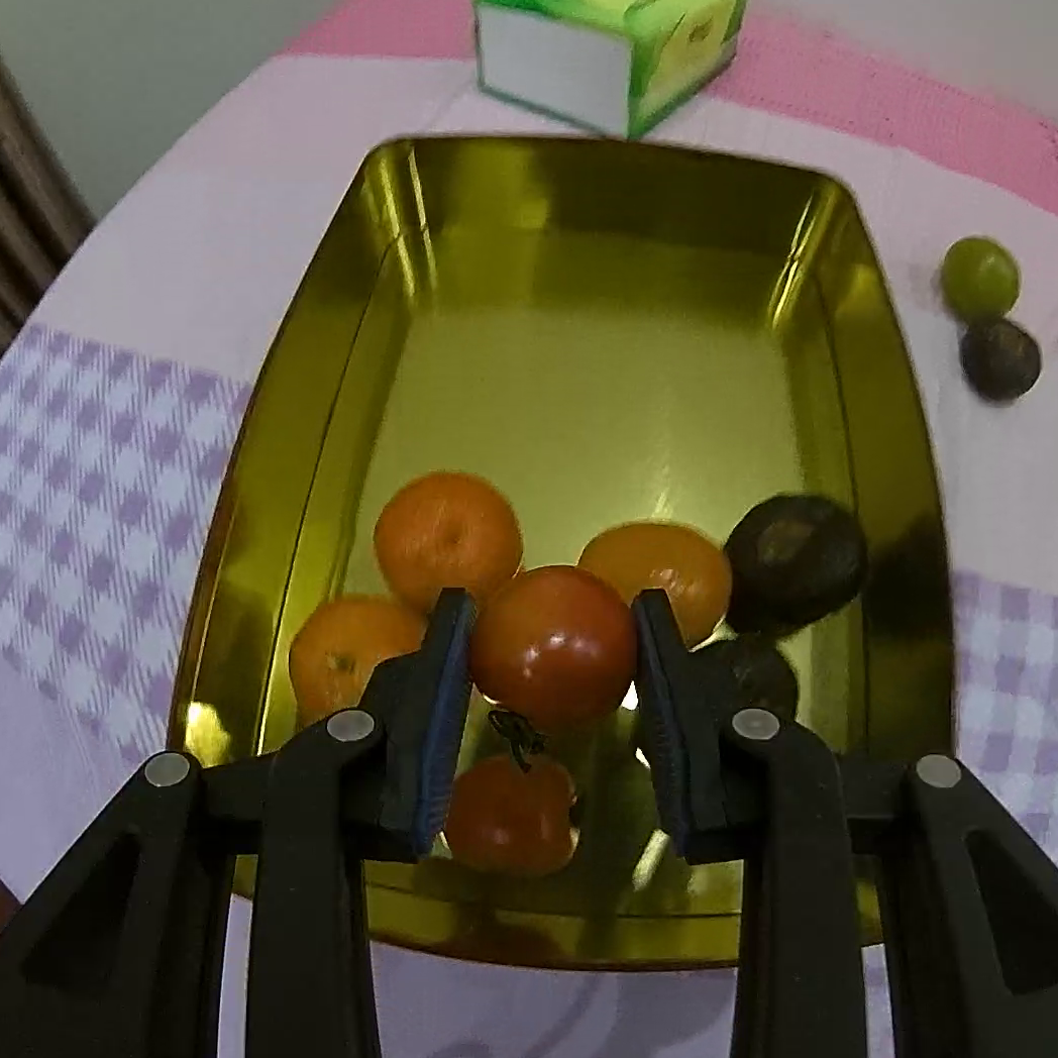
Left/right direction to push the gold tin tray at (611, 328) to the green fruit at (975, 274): right.
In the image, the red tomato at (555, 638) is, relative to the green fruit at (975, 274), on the left.
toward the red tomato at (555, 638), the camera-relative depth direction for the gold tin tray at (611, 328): closer
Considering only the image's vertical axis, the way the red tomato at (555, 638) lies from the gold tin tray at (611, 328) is down.
